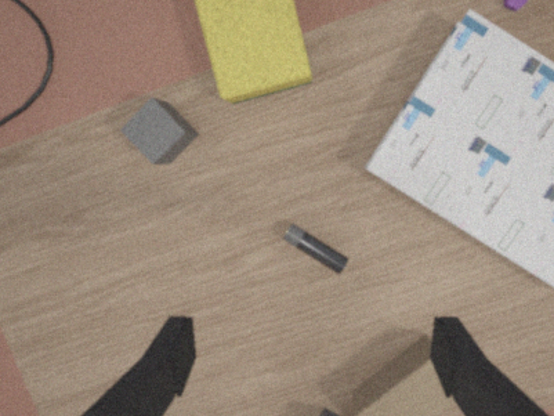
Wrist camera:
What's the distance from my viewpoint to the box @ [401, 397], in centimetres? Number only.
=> 29.7
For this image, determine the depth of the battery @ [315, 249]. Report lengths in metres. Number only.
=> 0.315
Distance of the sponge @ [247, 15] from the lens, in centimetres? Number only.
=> 28.7
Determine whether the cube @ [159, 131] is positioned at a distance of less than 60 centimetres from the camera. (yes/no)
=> yes
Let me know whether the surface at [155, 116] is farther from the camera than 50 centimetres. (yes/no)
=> no
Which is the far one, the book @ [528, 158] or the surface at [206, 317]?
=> surface at [206, 317]
